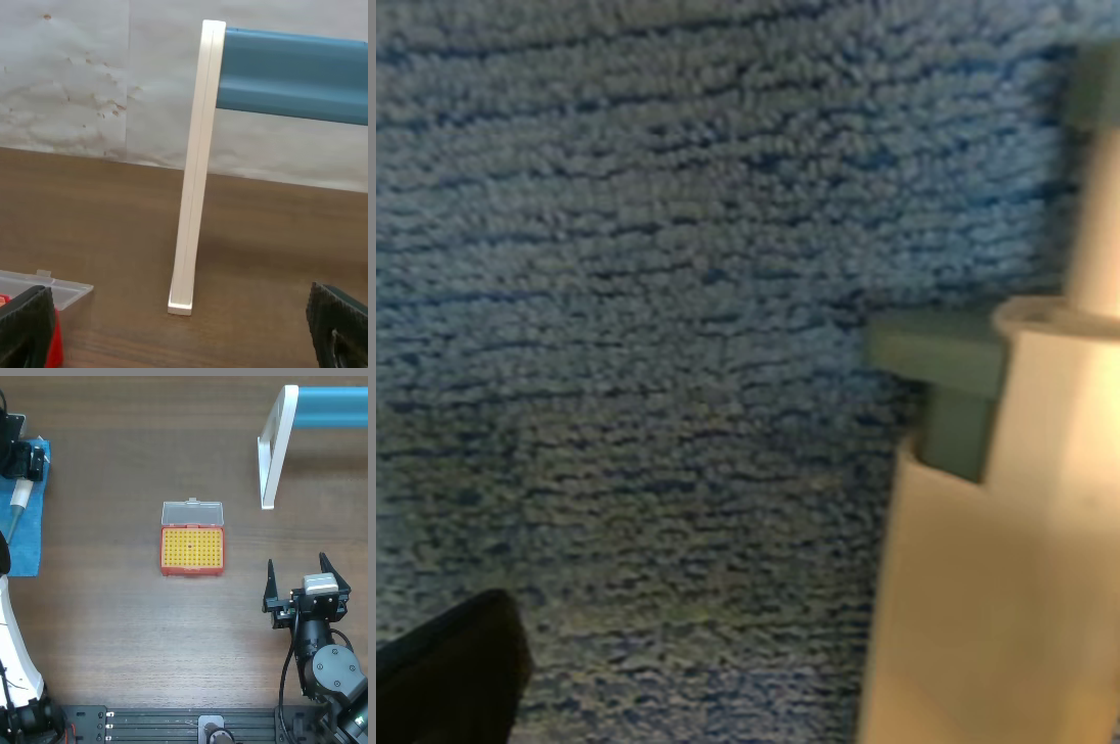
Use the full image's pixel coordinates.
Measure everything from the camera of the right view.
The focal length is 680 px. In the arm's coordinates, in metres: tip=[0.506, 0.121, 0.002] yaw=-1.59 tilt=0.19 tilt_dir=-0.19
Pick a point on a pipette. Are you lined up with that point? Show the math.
Pipette: pixel (1053, 549)
Going straight down, the gripper lands at: (832, 611)
Gap right in the picture ≈ 0.026 m
Gap up in the picture ≈ 0.021 m
Picture right, in the arm's axes = (cos(yaw), sin(yaw)) = (cos(-1.59), sin(-1.59)) = (-0.019, -1.000)
Picture up, in the arm's axes = (-sin(yaw), cos(yaw)) = (1.000, -0.019)
Move = gap right × picture right + gap up × picture up = 0.026 × (-0.019, -1.000) + 0.021 × (1.000, -0.019) = (0.021, -0.026) m
Target = tip + move = (0.506, 0.121) + (0.021, -0.026) = (0.527, 0.095) m
Length of the move = √(0.021² + (-0.026)²) = 0.033 m
Lined up (within 0.02 m)? 0.033 ≥ 0.02, so no
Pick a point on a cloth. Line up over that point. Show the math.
Cloth: pixel (590, 316)
Going straight down, the gripper lands at: (832, 611)
Gap right in the picture ≈ -0.031 m
Gap up in the picture ≈ 0.045 m
Picture right, in the arm's axes = (cos(yaw), sin(yaw)) = (cos(-1.59), sin(-1.59)) = (-0.019, -1.000)
Picture up, in the arm's axes = (-sin(yaw), cos(yaw)) = (1.000, -0.019)
Move = gap right × picture right + gap up × picture up = -0.031 × (-0.019, -1.000) + 0.045 × (1.000, -0.019) = (0.046, 0.030) m
Target = tip + move = (0.506, 0.121) + (0.046, 0.030) = (0.552, 0.151) m
Length of the move = √(0.046² + 0.030²) = 0.055 m
Lined up before the move (within 0.02 m)? 0.055 ≥ 0.02, so no
